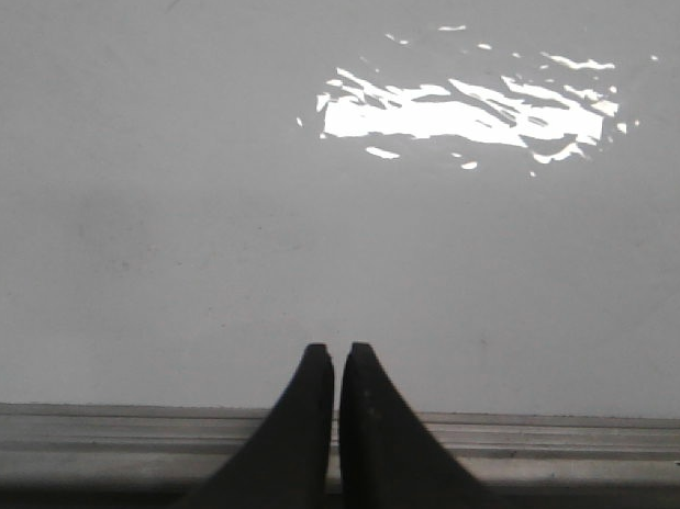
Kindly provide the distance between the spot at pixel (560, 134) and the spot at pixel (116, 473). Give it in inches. Best guess: 6.5 in.
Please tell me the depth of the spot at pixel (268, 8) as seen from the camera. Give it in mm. That's 175 mm.
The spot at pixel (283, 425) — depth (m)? It's 0.081 m away.
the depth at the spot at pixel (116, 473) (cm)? It's about 14.1 cm away.
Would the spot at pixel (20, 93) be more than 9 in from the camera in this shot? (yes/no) no
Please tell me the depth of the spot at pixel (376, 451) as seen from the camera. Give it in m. It's roughly 0.076 m from the lens.
